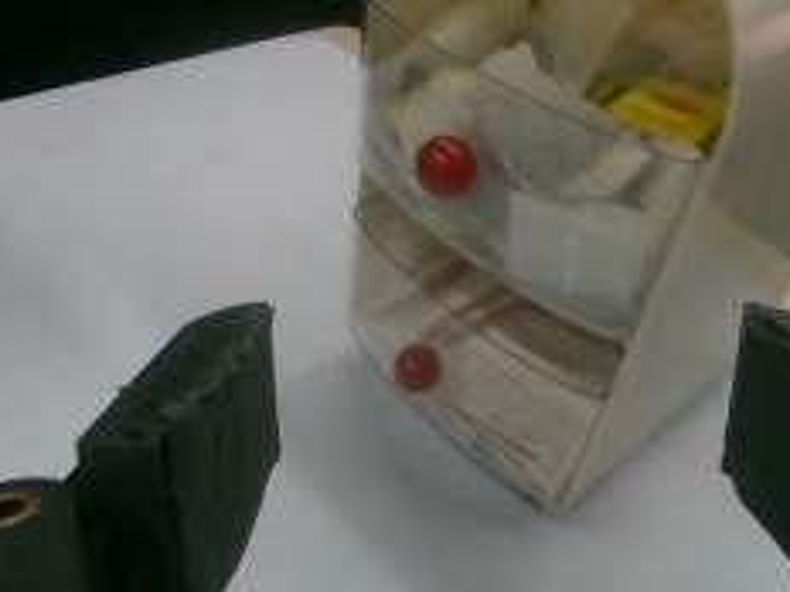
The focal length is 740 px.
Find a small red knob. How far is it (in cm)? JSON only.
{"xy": [444, 154], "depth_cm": 21.0}
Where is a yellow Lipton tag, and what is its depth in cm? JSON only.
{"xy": [662, 103], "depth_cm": 22.1}
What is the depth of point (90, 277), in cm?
35.8
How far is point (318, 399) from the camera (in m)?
0.32
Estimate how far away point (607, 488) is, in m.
0.30
